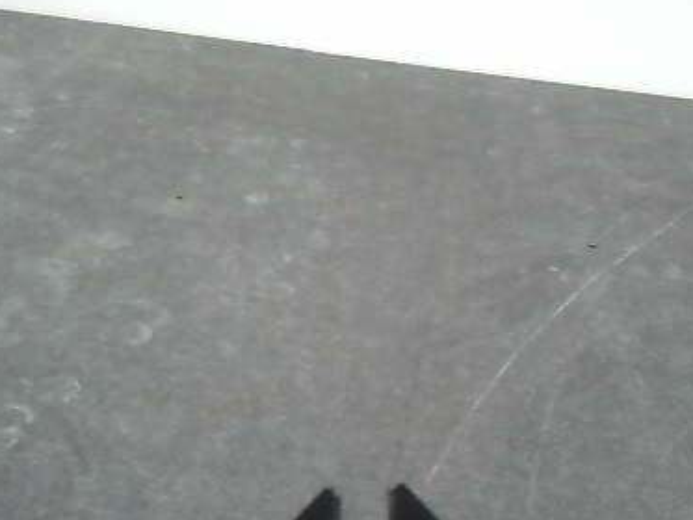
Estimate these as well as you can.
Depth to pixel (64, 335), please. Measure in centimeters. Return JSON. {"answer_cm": 33.7}
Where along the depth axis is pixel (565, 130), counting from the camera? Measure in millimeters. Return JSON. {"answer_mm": 613}
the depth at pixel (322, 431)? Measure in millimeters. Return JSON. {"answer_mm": 304}
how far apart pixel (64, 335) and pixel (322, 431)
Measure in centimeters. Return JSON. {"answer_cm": 11.4}
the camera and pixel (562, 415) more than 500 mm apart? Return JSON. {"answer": false}
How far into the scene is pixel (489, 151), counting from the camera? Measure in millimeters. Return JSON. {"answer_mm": 557}
